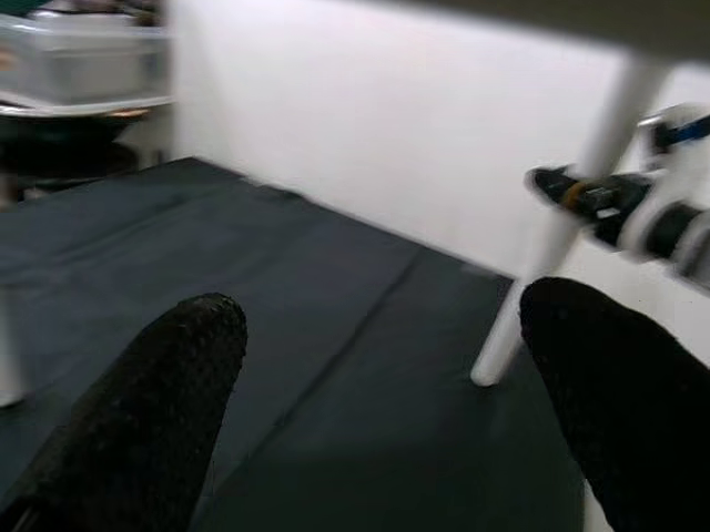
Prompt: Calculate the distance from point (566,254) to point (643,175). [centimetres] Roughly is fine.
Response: About 9 centimetres.

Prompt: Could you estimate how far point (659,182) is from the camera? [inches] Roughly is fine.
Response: About 14 inches.

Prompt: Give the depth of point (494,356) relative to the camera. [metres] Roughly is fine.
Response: About 0.50 metres.

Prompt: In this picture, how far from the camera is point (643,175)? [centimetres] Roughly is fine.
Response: About 37 centimetres.

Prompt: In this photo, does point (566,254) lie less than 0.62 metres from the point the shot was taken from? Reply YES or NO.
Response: YES.

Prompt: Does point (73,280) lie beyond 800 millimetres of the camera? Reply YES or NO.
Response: NO.

